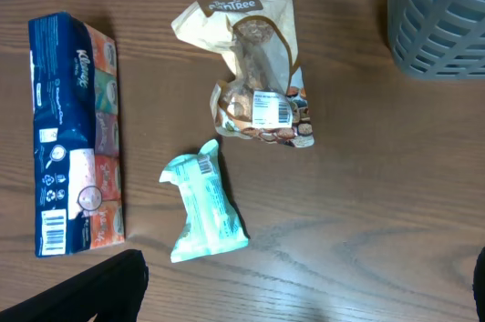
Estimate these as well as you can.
Operator: For the shortest reach from an image edge to the blue tissue pack, should the arm enter from the left or right edge?
Robot: left
Operator: If the goal is to get the blue tissue pack nearer the photo's vertical midline, should I tap its right or left side?
Robot: left
